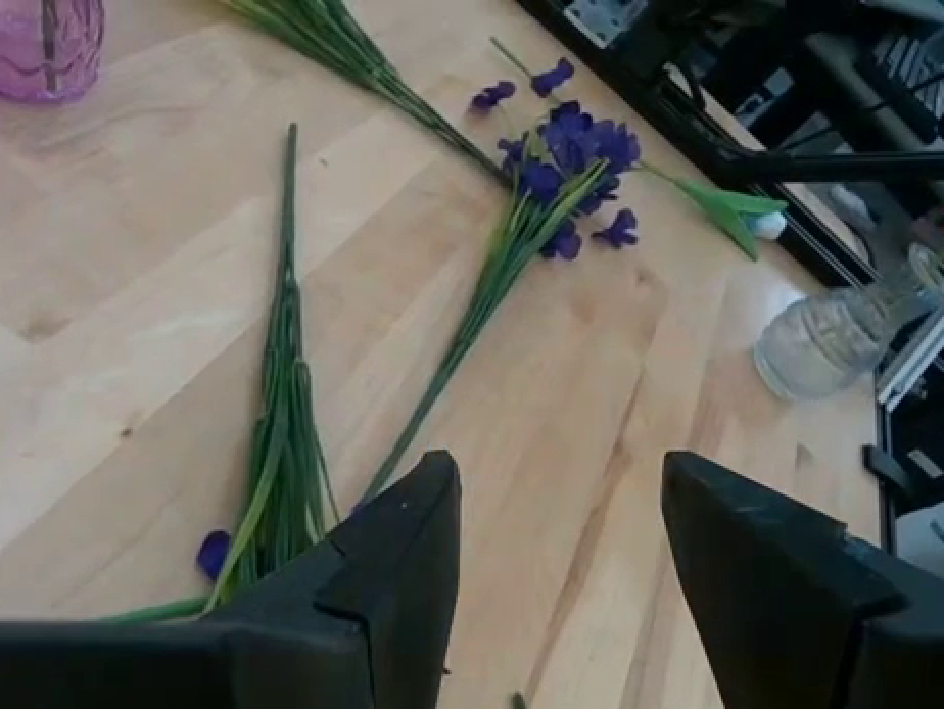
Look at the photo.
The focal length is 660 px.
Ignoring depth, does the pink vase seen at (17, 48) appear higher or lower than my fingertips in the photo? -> higher
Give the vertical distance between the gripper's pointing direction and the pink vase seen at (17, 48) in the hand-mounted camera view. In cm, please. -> up by 8.9 centimetres
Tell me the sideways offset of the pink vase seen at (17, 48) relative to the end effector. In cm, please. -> left by 20.6 centimetres
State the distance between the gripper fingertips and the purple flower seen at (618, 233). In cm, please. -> 39.6 centimetres
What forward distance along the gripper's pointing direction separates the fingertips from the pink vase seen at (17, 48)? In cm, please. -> 19.9 centimetres
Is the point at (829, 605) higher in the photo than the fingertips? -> no
